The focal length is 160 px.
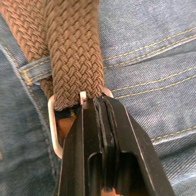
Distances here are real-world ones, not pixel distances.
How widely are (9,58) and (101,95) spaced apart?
69 millimetres

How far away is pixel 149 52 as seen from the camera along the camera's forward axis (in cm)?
12.3

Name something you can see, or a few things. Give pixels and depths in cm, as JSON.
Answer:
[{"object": "silvery buckle", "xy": [52, 123], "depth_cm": 8.8}, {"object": "belt", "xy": [73, 53], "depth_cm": 8.3}]

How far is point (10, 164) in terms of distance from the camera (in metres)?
0.090

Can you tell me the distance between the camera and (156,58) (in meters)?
0.125

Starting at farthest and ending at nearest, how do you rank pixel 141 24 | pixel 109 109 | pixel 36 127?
pixel 141 24, pixel 36 127, pixel 109 109

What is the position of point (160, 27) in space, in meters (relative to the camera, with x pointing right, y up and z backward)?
(0.052, 0.059, -0.133)

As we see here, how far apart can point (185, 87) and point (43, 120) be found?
3.91 inches

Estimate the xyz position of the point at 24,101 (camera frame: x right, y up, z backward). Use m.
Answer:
(-0.049, -0.002, -0.103)

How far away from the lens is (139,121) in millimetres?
102

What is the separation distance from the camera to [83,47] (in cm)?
8.3

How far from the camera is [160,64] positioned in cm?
11.9

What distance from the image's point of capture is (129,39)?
0.122 meters

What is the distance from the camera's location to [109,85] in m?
0.111

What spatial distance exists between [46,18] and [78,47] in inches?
0.89

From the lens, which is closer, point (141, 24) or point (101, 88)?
point (101, 88)

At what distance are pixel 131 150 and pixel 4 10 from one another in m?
0.113

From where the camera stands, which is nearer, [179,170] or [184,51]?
[179,170]
